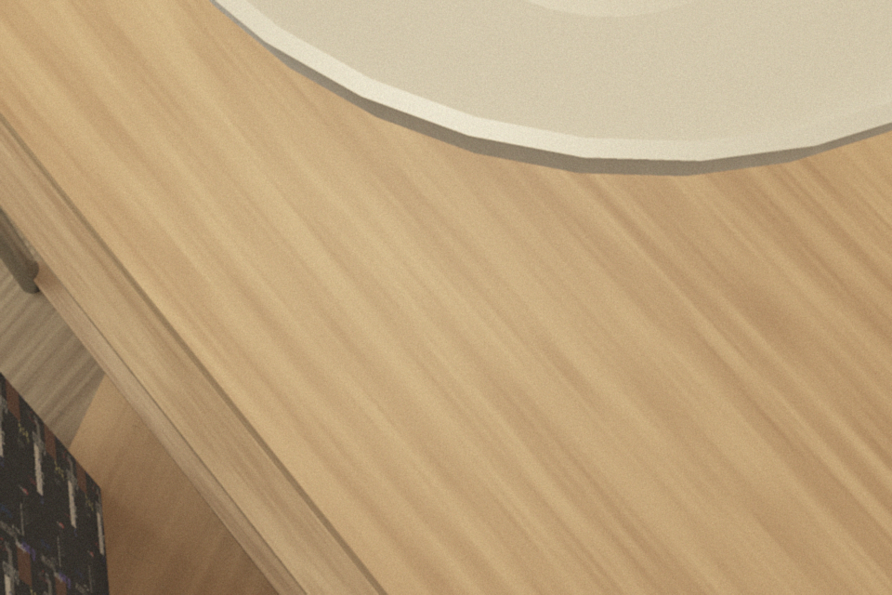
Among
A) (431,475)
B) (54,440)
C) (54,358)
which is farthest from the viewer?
(54,358)

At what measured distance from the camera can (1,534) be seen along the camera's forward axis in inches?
23.66

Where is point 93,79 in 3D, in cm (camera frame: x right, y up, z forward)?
(-6.5, 4.0, 31.3)

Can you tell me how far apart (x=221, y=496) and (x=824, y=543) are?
55.0cm

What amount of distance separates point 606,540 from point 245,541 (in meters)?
0.53

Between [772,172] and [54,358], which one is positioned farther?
[54,358]

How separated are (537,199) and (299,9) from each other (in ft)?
0.18

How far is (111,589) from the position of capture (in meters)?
0.81

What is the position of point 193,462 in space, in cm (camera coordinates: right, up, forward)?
(-12.1, -7.9, 81.1)

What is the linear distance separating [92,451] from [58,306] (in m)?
0.07

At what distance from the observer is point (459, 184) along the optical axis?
1.006 feet

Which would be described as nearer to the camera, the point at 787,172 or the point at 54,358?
the point at 787,172

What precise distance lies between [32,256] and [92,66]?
0.53 meters

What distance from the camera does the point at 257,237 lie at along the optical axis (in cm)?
30.3

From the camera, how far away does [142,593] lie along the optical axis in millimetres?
806

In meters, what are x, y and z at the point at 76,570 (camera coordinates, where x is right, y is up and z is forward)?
(-0.160, -0.118, 0.732)

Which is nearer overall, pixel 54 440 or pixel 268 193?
pixel 268 193

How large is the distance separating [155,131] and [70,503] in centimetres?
45.9

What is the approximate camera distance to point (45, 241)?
1.888 feet

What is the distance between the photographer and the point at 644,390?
0.29m

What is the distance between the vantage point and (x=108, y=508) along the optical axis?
82.0 centimetres

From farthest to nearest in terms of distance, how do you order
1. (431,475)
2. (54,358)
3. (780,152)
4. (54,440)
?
(54,358)
(54,440)
(431,475)
(780,152)

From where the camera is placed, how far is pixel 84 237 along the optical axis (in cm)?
57.6
